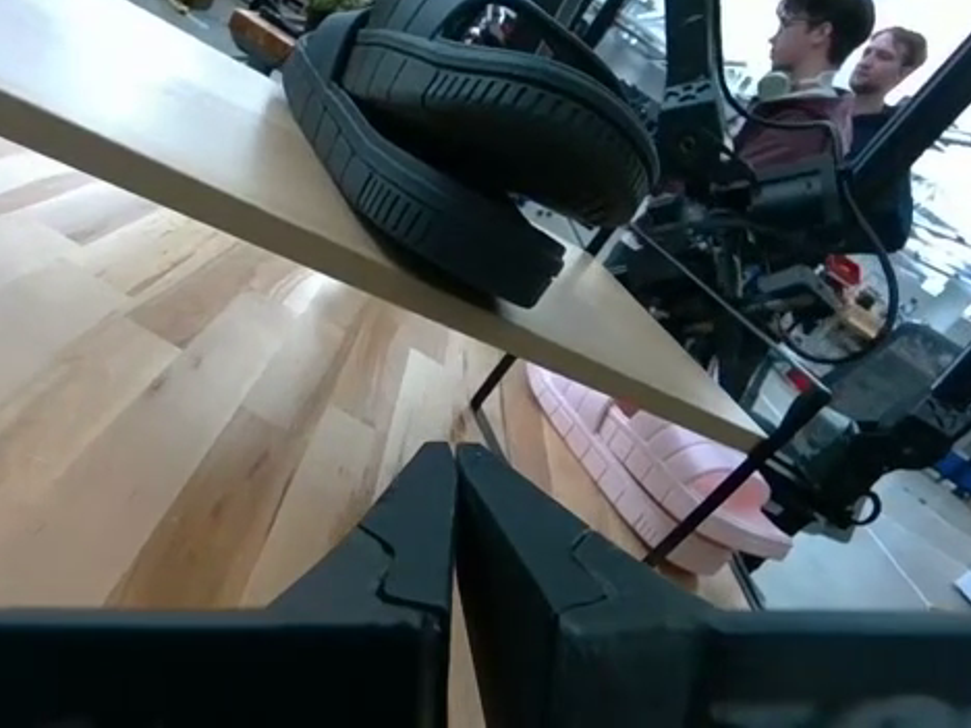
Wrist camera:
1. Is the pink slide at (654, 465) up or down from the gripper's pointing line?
Down.
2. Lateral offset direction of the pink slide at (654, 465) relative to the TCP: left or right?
right
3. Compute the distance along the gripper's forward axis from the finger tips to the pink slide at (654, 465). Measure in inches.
About 13.6in.
